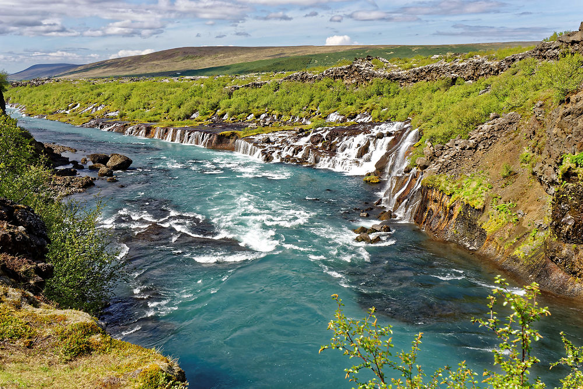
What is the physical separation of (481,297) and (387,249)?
8.16m

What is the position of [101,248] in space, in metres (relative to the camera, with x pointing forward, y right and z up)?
(20.22, -10.50, -2.96)

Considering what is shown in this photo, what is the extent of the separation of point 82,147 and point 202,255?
2255 inches

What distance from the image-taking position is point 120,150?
7069cm

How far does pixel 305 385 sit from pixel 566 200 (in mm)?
18554

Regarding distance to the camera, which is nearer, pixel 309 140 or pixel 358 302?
pixel 358 302

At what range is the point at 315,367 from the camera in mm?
17609

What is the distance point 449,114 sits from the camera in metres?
43.2

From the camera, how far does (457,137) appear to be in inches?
1430

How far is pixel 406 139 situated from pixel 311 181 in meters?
14.1

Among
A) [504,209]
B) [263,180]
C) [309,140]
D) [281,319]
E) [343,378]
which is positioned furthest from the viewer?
[309,140]

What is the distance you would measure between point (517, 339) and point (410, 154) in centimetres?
3907

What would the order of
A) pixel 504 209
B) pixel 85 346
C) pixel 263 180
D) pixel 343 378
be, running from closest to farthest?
1. pixel 85 346
2. pixel 343 378
3. pixel 504 209
4. pixel 263 180

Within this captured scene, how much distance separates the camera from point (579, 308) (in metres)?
20.6

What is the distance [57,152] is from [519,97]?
2719 inches

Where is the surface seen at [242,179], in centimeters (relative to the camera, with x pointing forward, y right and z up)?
(5050, -679, 201)

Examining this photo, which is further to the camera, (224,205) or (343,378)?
(224,205)

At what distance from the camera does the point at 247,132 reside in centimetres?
7506

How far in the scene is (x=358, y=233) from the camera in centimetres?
3228

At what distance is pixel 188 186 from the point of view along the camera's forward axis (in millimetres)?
47312

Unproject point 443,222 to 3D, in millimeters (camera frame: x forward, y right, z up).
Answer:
(31641, 13112, -2416)

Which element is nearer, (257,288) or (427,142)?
(257,288)

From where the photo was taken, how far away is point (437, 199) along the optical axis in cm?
3284
